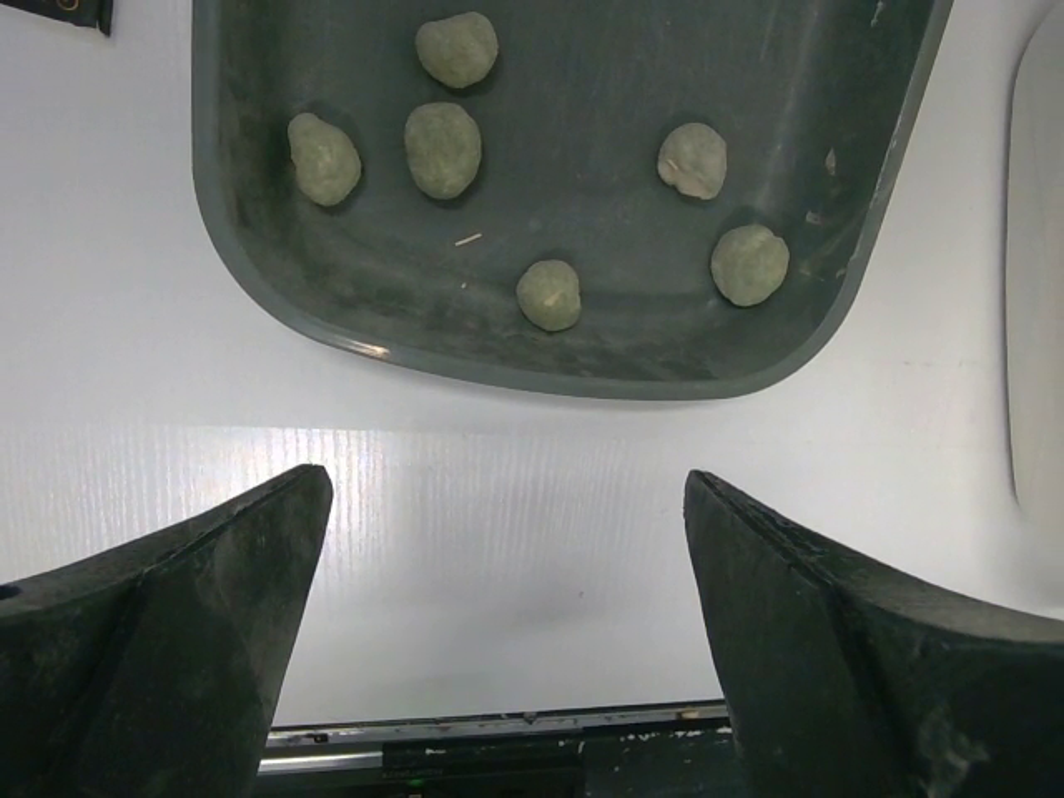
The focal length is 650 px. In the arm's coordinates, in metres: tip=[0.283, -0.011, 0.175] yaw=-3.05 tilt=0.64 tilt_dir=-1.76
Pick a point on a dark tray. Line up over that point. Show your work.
Dark tray: at (566, 185)
Where the gripper would land: (483, 384)
Gap right in the picture: about 0.045 m
Gap up in the picture: about 0.076 m
Picture right, in the arm's axes = (cos(yaw), sin(yaw)) = (cos(-3.05), sin(-3.05)) = (-0.996, -0.091)
Picture up, in the arm's axes = (-sin(yaw), cos(yaw)) = (0.091, -0.996)
Move = gap right * picture right + gap up * picture up = 0.045 * (-0.996, -0.091) + 0.076 * (0.091, -0.996) = (-0.038, -0.080) m
Target = tip + move = (0.283, -0.011) + (-0.038, -0.080) = (0.245, -0.091) m
Length of the move = sqrt((-0.038)^2 + (-0.080)^2) = 0.089 m
Lined up to begin with (within 0.02 m)? 0.089 >= 0.02, so no
